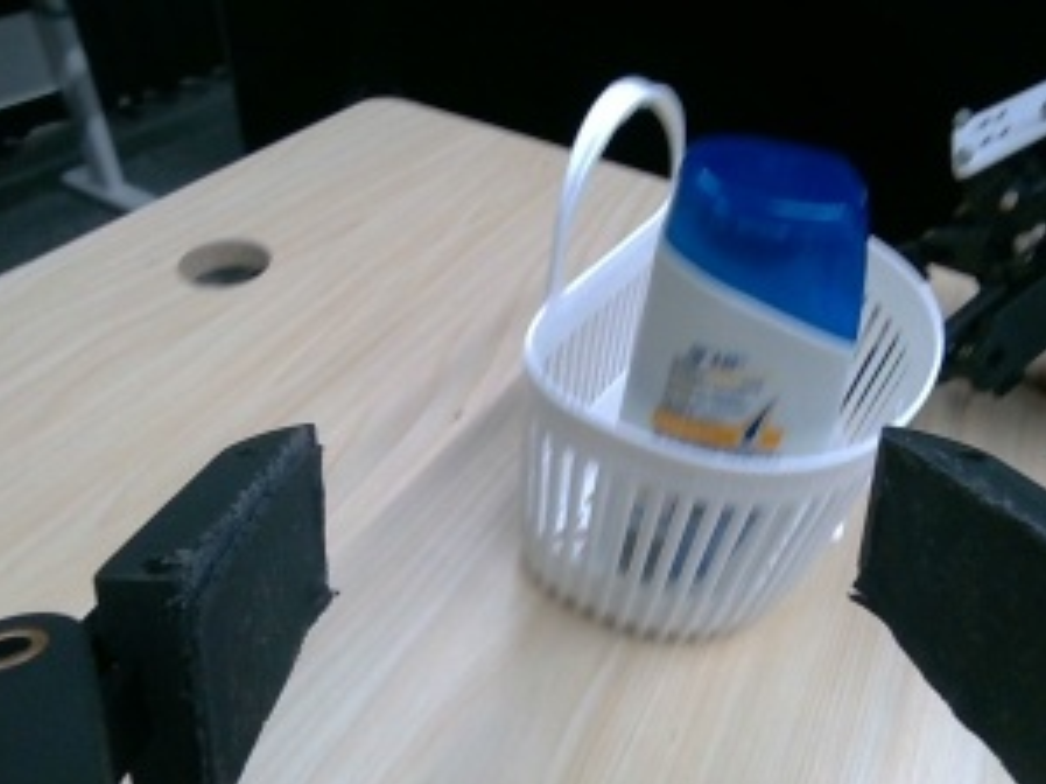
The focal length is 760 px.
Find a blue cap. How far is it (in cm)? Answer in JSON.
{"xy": [767, 215], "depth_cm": 16.1}
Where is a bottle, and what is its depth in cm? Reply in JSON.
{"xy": [746, 330], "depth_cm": 18.0}
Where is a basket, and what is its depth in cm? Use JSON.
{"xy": [680, 533], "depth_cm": 22.3}
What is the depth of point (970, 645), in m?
0.080
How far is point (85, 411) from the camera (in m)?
0.332
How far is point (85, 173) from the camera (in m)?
1.709
